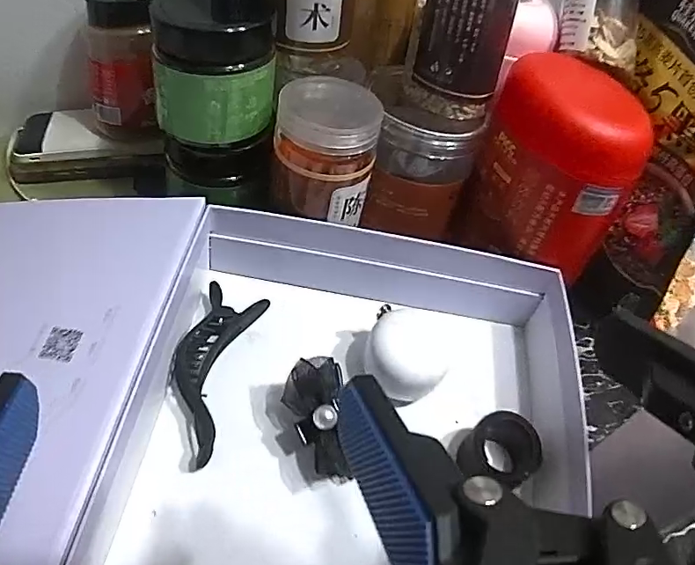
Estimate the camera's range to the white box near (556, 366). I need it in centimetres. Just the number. 30.1
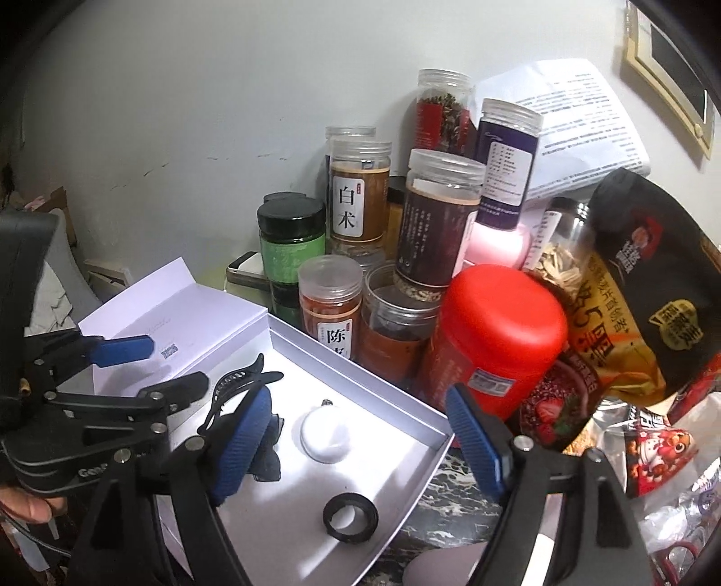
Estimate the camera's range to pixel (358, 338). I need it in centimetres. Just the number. 27.9
